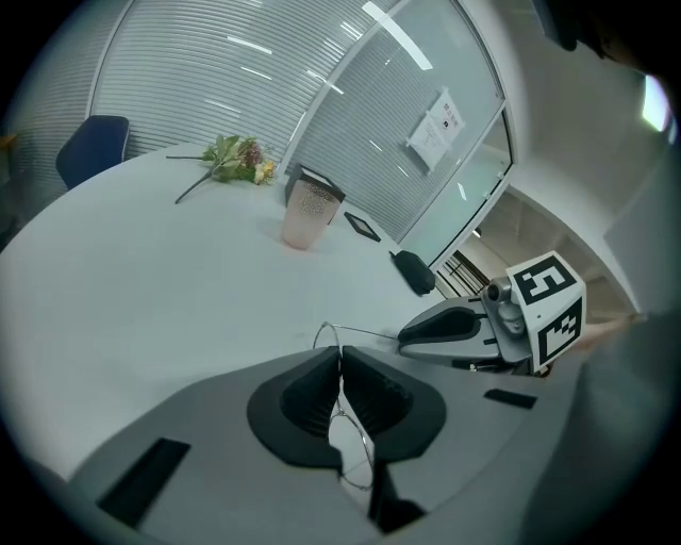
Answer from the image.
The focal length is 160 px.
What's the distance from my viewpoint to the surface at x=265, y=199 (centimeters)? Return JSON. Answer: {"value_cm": 34.9}
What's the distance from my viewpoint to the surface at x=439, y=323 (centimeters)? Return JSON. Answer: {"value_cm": 17.6}
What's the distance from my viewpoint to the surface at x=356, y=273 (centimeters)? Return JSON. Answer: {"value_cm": 31.6}
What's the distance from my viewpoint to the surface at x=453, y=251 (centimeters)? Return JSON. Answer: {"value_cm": 185.5}
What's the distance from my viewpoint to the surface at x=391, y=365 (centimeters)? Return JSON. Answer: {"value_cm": 7.6}
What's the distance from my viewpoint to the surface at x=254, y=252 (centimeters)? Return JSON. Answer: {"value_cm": 20.4}
